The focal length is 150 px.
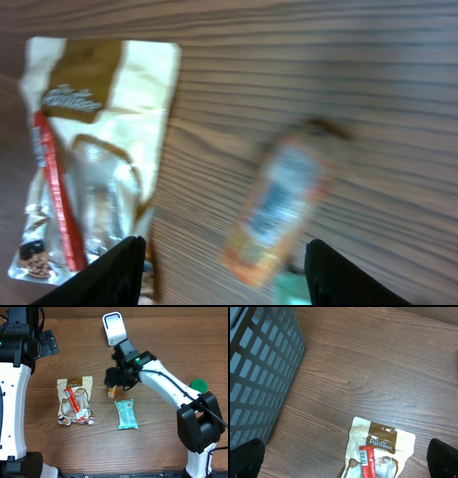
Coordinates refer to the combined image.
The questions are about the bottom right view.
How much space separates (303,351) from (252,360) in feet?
0.690

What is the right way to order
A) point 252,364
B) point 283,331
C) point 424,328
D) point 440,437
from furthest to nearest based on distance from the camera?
point 424,328, point 440,437, point 283,331, point 252,364

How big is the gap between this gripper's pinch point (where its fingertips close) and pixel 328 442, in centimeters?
31.4

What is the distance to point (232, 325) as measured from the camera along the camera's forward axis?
154 mm

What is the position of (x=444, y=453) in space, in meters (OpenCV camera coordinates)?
(0.050, 0.030, 0.076)

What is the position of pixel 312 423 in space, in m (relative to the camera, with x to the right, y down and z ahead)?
(-0.083, 0.080, 0.404)

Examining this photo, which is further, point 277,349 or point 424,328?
point 424,328

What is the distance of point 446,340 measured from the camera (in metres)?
0.422

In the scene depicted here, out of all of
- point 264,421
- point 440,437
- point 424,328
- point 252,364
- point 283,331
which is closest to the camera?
point 252,364

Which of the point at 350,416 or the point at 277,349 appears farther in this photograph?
the point at 350,416

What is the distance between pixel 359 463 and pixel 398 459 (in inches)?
3.60

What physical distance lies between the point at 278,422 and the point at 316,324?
11.86 inches

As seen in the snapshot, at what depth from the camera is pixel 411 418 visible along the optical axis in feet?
1.278

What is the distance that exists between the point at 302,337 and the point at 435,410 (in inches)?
15.01

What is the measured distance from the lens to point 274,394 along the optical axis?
0.327m

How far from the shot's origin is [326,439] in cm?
39.4

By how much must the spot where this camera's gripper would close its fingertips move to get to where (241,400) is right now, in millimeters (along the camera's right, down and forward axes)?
(-151, -22, 131)

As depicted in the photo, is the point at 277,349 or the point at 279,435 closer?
the point at 277,349

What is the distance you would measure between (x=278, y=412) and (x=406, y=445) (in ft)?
1.073

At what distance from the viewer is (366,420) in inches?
15.58

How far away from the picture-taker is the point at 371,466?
0.345 m

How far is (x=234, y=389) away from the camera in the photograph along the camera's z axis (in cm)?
20.6

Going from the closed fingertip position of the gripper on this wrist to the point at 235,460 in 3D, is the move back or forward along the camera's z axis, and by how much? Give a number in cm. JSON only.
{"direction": "back", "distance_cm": 2.6}

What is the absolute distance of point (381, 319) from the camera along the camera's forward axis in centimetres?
44.6

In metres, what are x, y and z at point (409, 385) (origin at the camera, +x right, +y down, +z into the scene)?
(0.172, -0.019, 0.405)

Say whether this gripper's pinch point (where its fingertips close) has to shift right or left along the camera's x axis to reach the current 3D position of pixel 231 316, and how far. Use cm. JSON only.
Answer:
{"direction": "left", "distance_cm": 11.0}
